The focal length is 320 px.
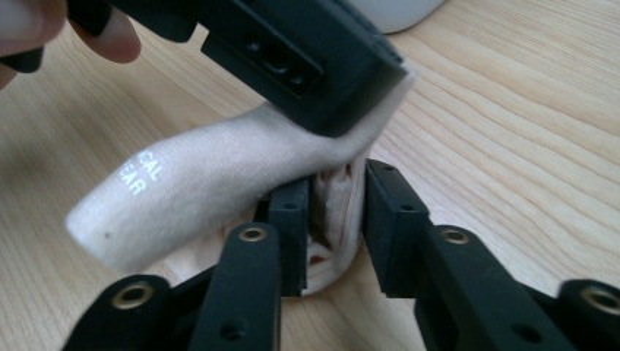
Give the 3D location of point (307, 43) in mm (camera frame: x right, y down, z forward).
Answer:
(0, -26, 62)

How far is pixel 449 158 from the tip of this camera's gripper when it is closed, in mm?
50

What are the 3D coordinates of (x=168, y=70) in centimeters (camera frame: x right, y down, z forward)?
(-7.1, -5.3, 16.1)

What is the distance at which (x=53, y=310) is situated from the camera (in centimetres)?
10.6

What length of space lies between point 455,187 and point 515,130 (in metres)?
0.04

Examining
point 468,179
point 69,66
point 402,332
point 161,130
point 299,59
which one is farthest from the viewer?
point 69,66

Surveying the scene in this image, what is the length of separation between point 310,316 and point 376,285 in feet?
0.08

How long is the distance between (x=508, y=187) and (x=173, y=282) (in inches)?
4.77

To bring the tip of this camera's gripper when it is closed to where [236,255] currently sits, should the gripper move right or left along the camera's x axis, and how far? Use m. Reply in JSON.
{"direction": "left", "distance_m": 0.022}

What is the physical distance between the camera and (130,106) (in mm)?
150

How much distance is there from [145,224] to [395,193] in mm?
55

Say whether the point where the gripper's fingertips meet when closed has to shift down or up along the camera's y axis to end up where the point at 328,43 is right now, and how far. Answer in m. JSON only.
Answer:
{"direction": "up", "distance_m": 0.032}

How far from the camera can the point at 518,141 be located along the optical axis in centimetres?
12.8

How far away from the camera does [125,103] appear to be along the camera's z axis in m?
0.15

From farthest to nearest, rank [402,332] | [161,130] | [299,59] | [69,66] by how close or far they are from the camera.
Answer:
[69,66] > [161,130] > [402,332] > [299,59]

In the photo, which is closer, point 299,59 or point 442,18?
point 299,59

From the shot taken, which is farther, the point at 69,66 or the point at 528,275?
the point at 69,66

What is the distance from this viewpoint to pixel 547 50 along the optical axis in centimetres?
15.2

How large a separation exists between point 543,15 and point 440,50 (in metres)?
0.06

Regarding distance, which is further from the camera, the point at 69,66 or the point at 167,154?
the point at 69,66

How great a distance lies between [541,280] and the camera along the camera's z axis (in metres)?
0.10

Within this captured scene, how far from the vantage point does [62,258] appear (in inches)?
4.50

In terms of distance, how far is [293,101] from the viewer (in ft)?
0.23

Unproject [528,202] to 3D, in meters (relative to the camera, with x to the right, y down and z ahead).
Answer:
(0.080, 0.010, 0.115)

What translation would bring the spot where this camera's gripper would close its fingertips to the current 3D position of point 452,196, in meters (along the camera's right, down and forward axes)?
(0.044, 0.001, 0.005)

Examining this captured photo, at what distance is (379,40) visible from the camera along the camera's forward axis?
7.5cm
